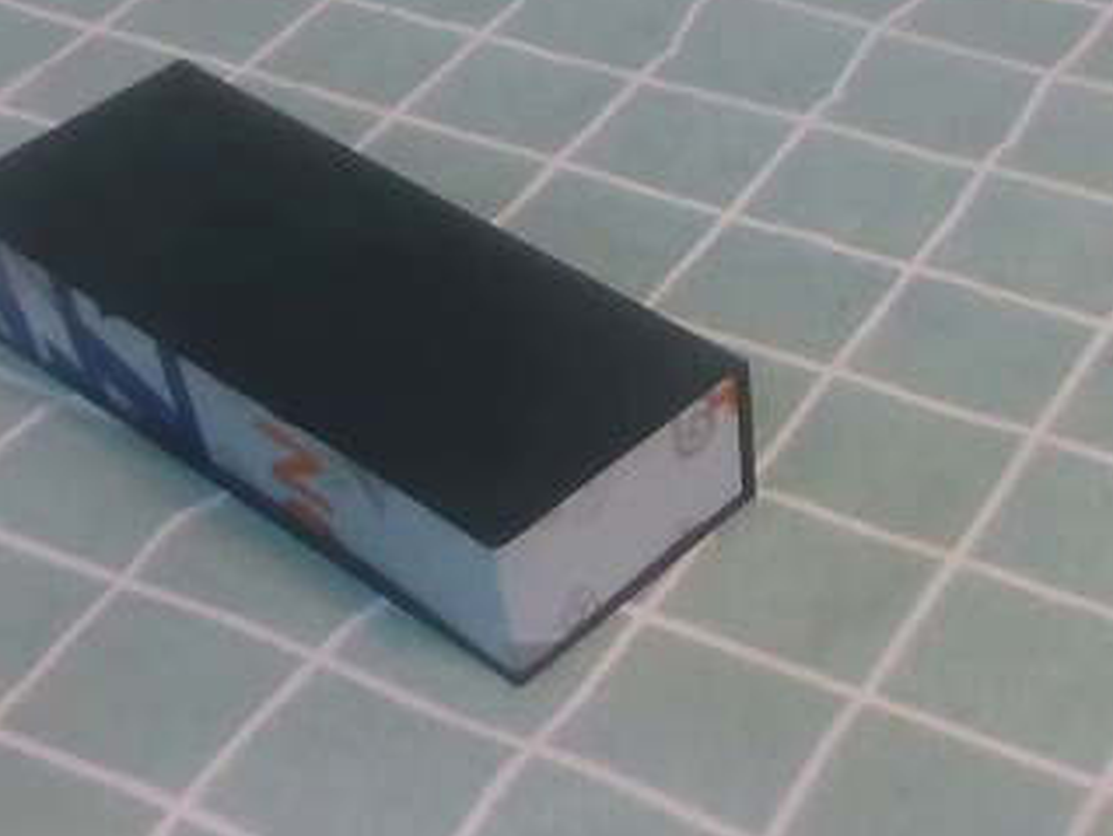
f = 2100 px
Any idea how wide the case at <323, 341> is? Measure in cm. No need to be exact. 7
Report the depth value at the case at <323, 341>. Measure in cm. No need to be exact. 41
